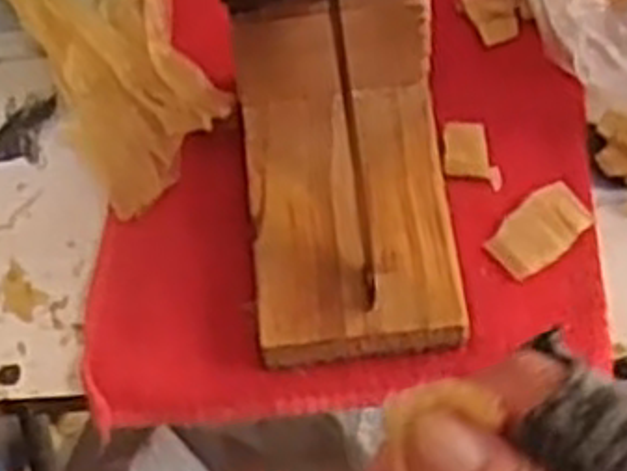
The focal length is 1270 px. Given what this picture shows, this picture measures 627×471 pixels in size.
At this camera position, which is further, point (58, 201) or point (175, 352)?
point (58, 201)

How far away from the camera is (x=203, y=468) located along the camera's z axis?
0.592 meters

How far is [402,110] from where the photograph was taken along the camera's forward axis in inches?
15.73

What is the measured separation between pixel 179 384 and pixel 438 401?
123mm

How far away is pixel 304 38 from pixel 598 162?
0.103 meters

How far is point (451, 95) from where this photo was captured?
0.417 m

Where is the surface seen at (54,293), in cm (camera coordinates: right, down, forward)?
(-8.1, 1.8, 39.7)

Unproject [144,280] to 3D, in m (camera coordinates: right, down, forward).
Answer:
(-0.052, 0.014, 0.392)

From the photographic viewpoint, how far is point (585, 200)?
1.292 feet

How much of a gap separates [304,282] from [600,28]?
4.74 inches

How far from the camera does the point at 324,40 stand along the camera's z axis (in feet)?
1.251

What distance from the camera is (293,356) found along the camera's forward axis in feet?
1.194

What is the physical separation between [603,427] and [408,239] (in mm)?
126

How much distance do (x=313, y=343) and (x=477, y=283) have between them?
0.182ft

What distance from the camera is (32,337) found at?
0.390 m

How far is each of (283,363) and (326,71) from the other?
91 millimetres

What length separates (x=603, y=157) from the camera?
1.323ft

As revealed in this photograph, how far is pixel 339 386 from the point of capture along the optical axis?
14.60 inches

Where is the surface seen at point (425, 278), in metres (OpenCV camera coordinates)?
(0.032, 0.012, 0.367)

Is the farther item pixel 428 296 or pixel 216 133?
pixel 216 133

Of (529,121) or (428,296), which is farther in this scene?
(529,121)
